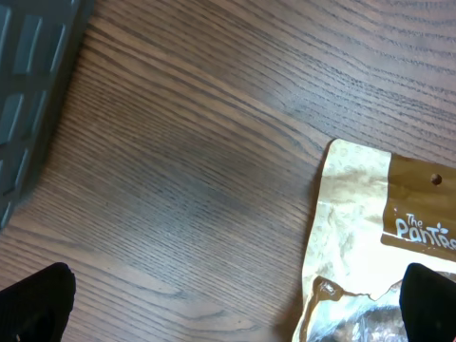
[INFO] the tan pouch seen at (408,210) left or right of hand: right
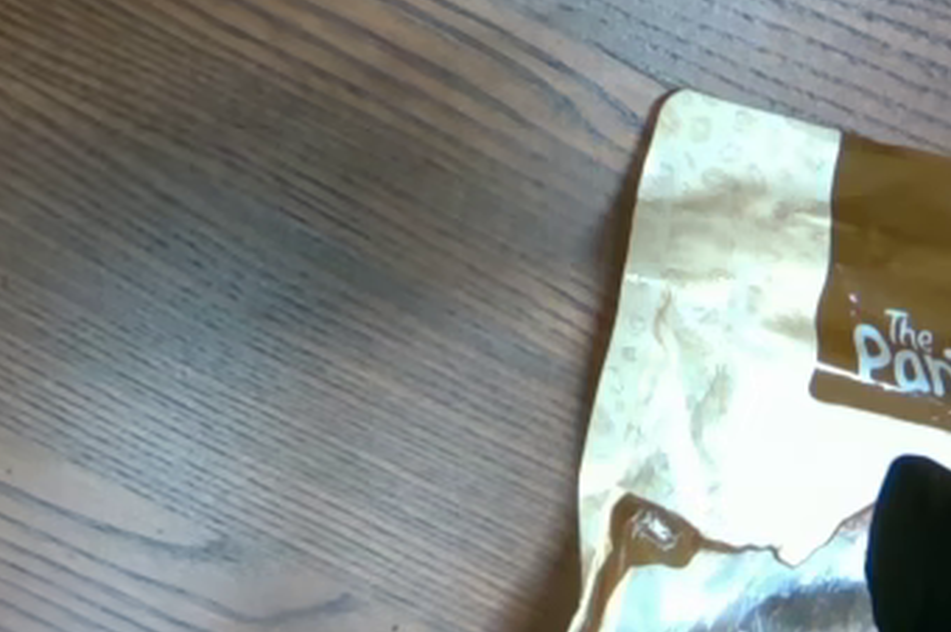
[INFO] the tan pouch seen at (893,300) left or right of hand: right
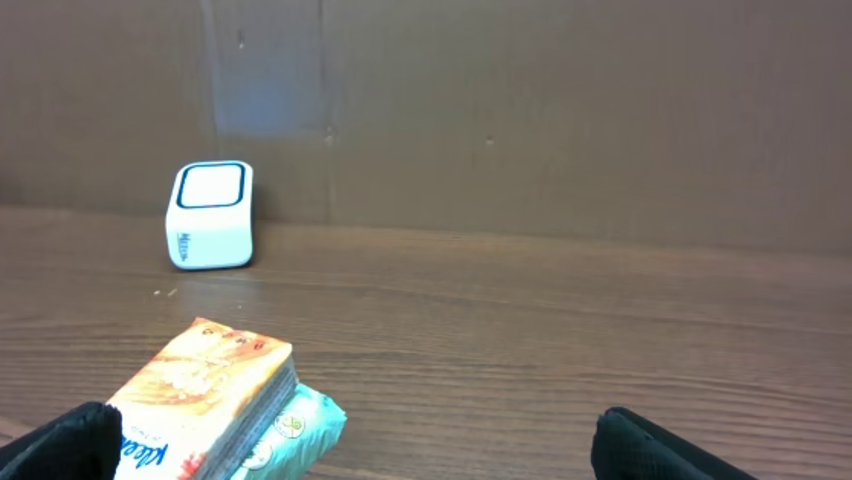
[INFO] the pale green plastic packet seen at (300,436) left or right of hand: left
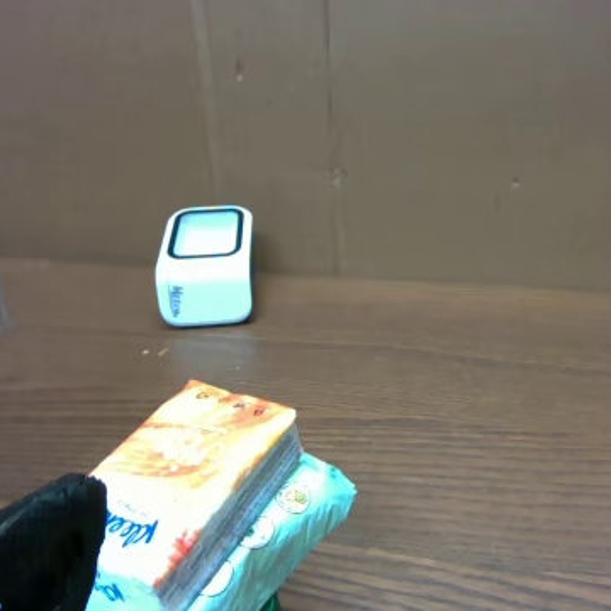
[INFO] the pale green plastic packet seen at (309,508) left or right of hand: left
